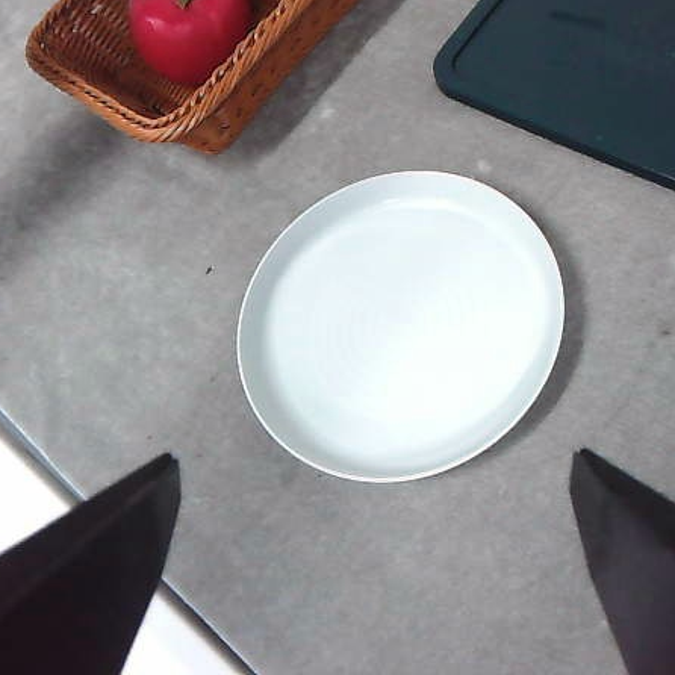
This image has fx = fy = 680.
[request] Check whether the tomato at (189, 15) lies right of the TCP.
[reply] No
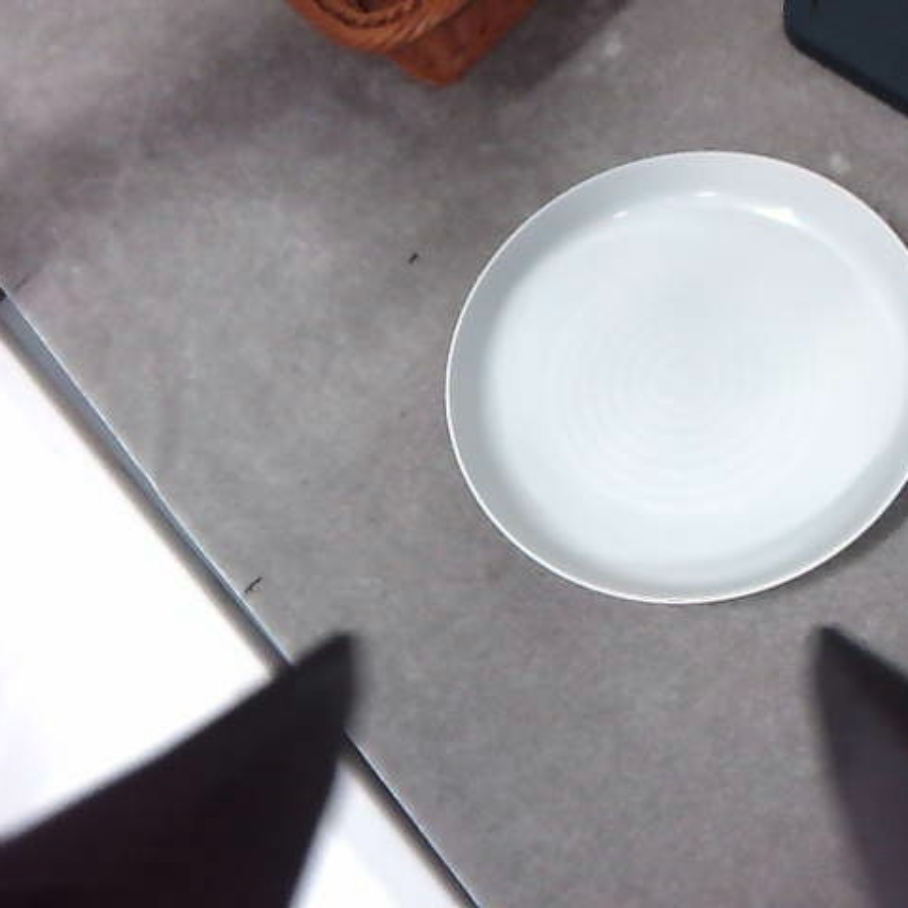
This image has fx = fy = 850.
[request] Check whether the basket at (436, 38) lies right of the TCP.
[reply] No
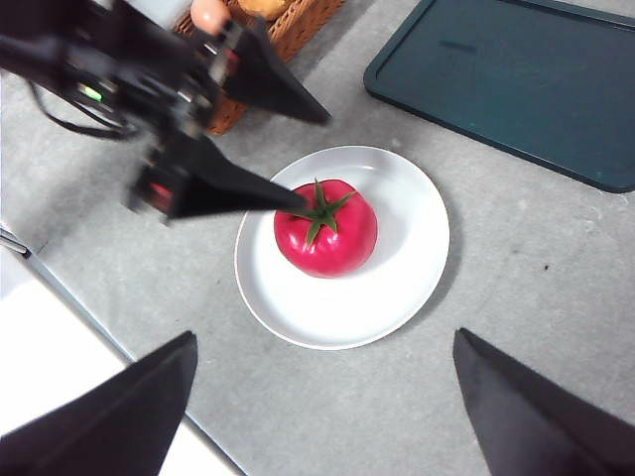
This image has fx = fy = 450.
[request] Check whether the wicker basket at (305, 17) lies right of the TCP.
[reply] No
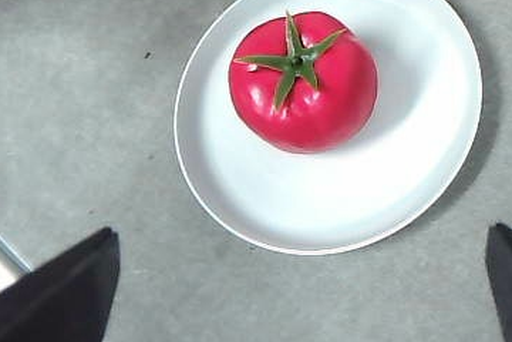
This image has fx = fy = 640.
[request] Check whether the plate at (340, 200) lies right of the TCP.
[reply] Yes
